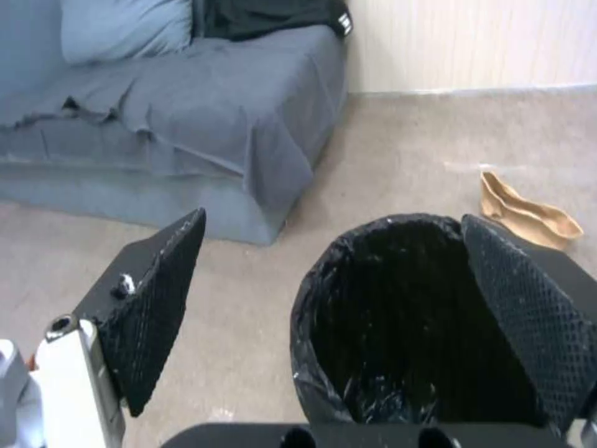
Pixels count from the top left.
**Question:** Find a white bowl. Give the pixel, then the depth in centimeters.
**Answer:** no white bowl in view

**Question:** Let me check the distance from the spot at (359, 137) to the spot at (293, 405). Measure in centimeters. Number only.
**Answer:** 75.1

